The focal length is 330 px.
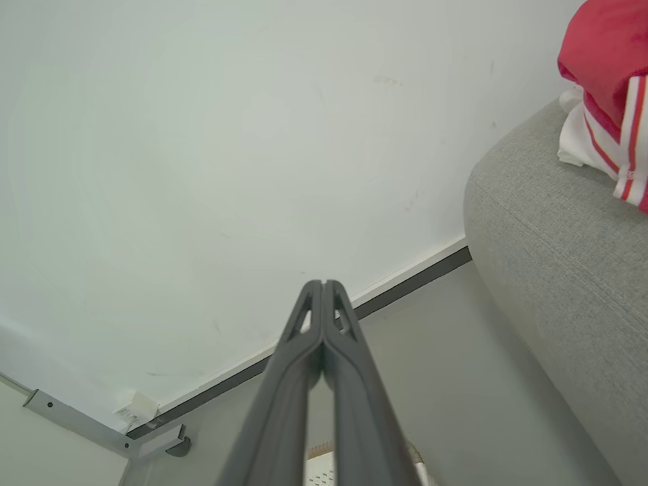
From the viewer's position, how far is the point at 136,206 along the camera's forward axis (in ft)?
2.16

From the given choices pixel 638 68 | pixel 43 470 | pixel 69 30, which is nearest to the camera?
pixel 638 68

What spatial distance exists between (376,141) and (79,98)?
51.2cm

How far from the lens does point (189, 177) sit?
24.91 inches

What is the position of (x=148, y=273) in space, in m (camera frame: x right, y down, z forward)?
(-0.396, 0.069, 0.734)

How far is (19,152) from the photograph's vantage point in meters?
0.59

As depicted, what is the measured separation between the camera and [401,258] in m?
0.74

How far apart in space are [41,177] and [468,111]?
0.80 meters

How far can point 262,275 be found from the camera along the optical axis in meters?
0.75

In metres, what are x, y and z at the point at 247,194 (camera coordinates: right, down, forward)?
(-0.151, -0.095, 0.653)

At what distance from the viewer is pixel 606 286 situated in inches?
8.20

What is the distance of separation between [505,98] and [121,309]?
3.048 ft

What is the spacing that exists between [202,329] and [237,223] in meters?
0.32

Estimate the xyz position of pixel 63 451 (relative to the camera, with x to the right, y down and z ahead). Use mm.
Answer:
(-617, 491, 713)

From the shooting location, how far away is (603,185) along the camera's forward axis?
0.793ft

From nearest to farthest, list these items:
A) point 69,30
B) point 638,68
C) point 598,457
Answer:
1. point 638,68
2. point 598,457
3. point 69,30

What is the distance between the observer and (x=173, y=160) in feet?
2.02

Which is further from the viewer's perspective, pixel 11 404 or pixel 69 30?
pixel 11 404

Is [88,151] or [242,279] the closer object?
[88,151]

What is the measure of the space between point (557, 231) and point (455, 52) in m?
0.42

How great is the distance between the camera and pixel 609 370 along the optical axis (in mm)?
200

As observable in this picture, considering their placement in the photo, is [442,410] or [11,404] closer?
[442,410]

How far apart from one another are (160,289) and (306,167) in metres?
0.45
